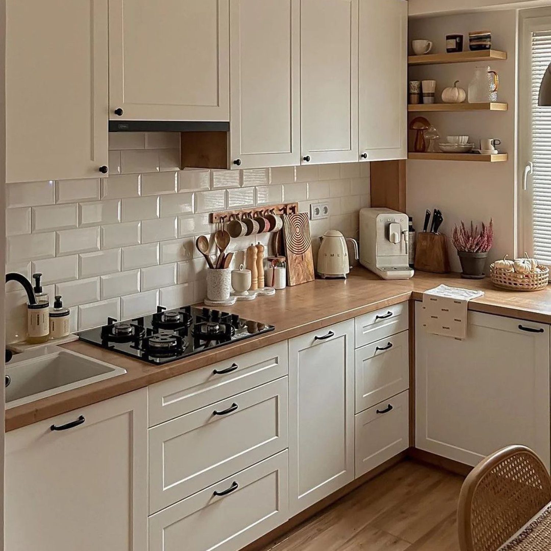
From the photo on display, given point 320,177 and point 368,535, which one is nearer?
point 368,535

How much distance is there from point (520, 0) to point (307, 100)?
1.14 m

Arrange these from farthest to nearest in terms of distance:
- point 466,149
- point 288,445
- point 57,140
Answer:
point 466,149 > point 288,445 > point 57,140

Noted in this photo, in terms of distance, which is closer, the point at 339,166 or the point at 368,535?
the point at 368,535

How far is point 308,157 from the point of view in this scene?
326cm

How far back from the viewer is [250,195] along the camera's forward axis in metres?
3.45

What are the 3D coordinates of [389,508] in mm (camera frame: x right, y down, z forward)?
(508, 1035, 3240)

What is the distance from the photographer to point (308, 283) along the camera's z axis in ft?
12.1

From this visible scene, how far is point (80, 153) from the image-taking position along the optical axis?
234cm

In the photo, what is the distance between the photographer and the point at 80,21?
7.49 feet

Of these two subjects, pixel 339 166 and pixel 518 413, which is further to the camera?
pixel 339 166

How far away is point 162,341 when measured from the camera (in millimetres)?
2545

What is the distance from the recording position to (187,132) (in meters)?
3.01

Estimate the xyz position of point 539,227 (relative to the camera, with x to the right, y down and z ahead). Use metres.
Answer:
(1.35, -0.24, 3.73)

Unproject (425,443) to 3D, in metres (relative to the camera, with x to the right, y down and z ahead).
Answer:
(0.74, 0.83, 3.61)

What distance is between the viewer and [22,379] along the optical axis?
242cm

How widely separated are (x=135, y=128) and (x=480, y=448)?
84.3 inches

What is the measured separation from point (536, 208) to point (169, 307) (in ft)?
6.37

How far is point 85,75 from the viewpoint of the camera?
2320 mm

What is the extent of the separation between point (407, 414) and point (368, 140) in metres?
1.37

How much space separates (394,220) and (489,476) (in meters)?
2.42

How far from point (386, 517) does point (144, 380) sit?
144 centimetres

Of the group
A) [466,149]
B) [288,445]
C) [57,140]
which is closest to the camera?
[57,140]
